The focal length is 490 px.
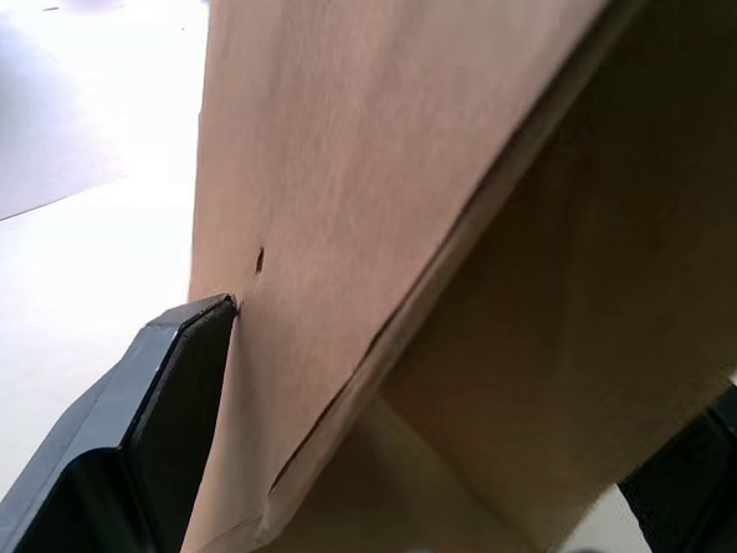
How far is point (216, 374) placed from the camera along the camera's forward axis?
88mm

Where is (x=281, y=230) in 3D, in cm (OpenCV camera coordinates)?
(-1.4, -0.7, 8.0)

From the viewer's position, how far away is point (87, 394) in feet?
0.206

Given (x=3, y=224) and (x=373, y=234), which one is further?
(x=3, y=224)

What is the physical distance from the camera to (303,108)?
7.5 cm

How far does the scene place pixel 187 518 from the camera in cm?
7.3

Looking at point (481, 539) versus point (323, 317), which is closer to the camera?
point (323, 317)

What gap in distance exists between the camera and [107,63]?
26.4cm

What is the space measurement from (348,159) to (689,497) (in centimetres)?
6.6

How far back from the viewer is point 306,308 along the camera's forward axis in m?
0.067

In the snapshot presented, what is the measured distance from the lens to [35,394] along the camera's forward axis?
140mm

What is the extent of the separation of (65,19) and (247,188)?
278 millimetres

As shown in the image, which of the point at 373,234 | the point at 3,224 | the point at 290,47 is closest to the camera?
the point at 373,234

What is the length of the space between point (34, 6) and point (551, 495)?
36.9cm

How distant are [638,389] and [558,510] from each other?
1.19 inches

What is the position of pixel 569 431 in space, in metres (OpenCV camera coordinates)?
(0.028, 0.022, 0.068)

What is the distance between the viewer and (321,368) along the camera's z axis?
0.201 feet

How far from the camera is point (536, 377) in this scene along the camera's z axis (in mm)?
64

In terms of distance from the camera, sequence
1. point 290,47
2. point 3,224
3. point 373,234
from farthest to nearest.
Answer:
point 3,224 → point 290,47 → point 373,234

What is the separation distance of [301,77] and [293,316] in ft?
0.122

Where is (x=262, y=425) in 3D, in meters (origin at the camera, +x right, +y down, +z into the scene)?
(-0.016, 0.023, 0.075)
